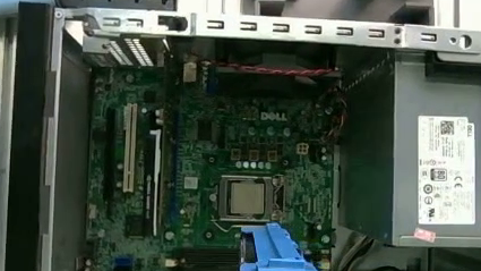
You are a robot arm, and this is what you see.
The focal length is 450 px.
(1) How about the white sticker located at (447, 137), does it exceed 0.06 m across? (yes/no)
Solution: No
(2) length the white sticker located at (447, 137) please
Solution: ~0.077 m
